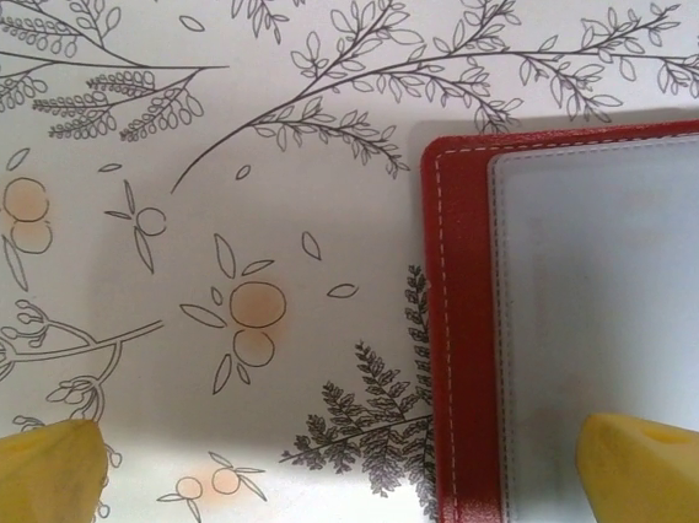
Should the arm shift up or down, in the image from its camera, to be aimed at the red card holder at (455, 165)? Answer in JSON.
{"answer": "up"}
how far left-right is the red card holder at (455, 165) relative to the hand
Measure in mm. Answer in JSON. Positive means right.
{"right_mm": 24}
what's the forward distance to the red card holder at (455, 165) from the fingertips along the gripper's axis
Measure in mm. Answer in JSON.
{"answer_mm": 29}
